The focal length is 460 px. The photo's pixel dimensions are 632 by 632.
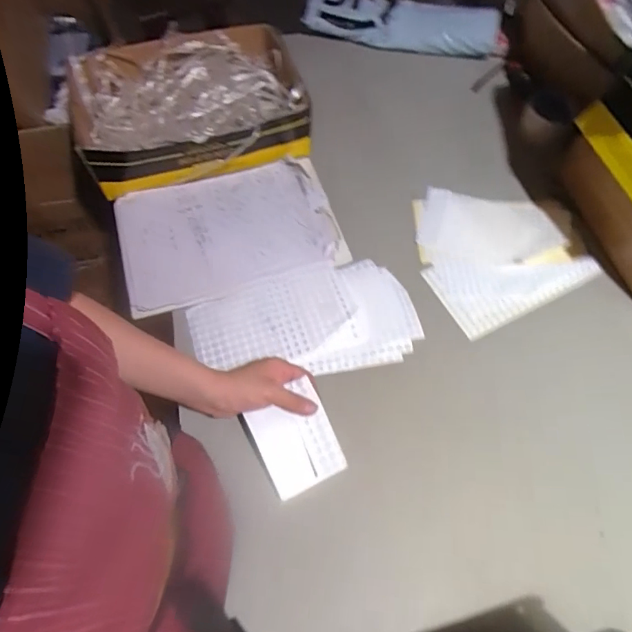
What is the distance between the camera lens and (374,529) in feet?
1.988

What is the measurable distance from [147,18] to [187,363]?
167.9cm

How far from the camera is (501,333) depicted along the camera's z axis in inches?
25.31

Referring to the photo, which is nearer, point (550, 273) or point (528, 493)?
point (528, 493)

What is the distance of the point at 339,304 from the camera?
0.658m

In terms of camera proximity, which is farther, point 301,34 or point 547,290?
point 301,34

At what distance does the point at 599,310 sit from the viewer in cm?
65.4

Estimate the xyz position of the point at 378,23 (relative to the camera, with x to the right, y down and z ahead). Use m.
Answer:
(0.131, -0.615, 0.956)

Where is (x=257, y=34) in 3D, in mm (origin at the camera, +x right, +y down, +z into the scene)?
(-105, -508, 822)

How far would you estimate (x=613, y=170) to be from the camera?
0.606m

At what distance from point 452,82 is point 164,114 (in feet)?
1.868

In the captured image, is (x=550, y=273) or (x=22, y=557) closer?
(x=22, y=557)

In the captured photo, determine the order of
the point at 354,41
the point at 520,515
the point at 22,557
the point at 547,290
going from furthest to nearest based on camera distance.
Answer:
the point at 354,41, the point at 547,290, the point at 520,515, the point at 22,557

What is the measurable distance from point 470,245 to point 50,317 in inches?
23.71

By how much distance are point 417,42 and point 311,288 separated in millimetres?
627

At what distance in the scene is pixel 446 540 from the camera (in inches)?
23.05

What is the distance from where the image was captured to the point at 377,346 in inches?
24.62

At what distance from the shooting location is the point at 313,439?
0.548 m

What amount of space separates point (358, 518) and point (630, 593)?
0.317 meters

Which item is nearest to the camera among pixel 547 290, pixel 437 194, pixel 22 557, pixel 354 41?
pixel 22 557

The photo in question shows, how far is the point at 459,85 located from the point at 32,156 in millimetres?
852

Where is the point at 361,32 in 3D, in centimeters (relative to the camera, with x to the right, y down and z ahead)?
(9.6, -59.4, 95.5)

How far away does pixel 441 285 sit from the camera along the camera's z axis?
684 millimetres
